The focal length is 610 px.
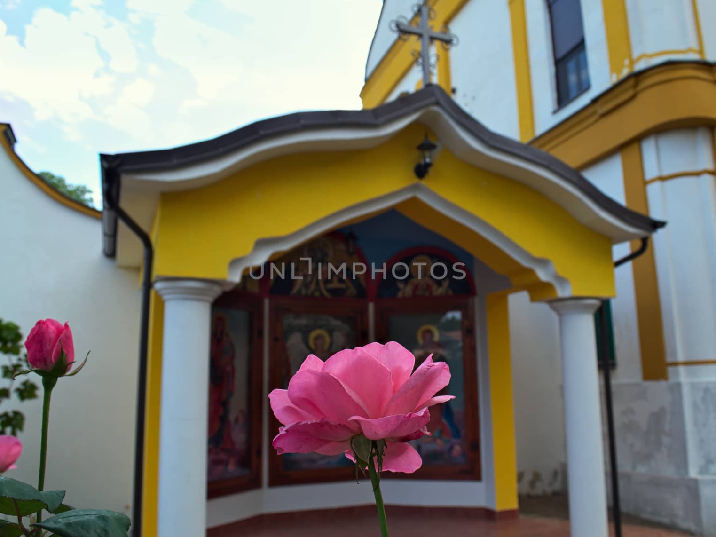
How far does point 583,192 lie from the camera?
18.7 ft

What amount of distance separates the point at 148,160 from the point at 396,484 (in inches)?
207

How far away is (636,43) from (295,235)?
586 centimetres

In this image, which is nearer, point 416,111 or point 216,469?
point 416,111

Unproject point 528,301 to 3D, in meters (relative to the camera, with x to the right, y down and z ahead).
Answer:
(2.77, 0.54, 9.88)

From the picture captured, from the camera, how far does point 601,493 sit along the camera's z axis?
5645mm

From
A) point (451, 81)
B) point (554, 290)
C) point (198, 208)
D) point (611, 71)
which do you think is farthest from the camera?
point (451, 81)

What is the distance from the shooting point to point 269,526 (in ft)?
22.8

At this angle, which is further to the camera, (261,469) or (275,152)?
(261,469)

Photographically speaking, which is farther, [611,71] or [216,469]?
[611,71]

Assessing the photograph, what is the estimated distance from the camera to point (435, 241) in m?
8.09

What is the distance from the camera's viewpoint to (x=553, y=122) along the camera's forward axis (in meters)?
9.72

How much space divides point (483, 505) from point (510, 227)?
385 centimetres

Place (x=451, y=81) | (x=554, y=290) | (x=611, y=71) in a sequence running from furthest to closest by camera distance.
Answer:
(x=451, y=81) > (x=611, y=71) > (x=554, y=290)

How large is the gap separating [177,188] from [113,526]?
3.99 meters

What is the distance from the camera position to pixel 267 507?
713 cm

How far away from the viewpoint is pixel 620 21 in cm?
835

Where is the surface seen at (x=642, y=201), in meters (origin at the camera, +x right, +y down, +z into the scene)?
(3.71, -0.88, 7.91)

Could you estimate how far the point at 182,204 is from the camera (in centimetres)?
469

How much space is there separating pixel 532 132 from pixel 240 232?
6.97 meters

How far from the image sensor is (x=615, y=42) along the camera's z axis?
842cm

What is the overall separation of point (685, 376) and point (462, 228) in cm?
365

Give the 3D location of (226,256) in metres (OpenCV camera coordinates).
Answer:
(-1.02, -0.09, 4.72)
